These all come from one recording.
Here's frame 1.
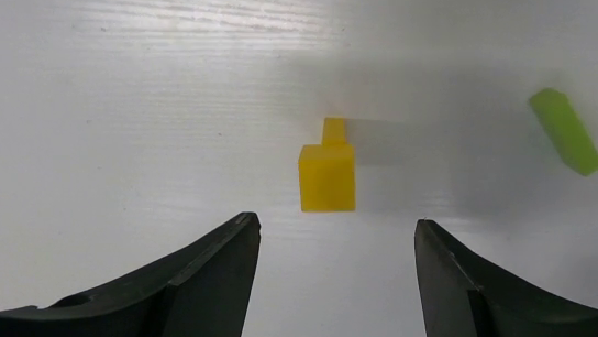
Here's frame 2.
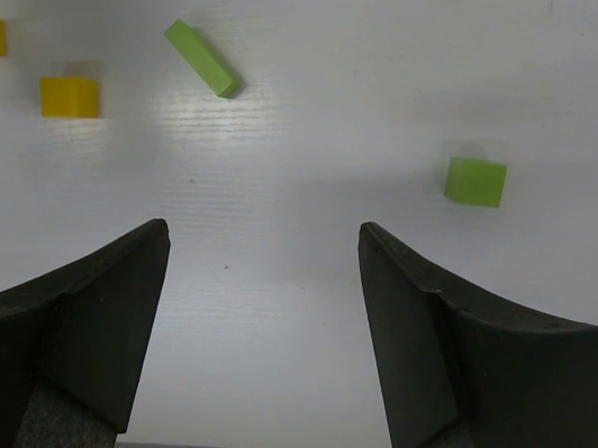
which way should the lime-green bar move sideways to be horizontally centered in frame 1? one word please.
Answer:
Left.
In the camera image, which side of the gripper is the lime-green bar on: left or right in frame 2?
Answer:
Left.
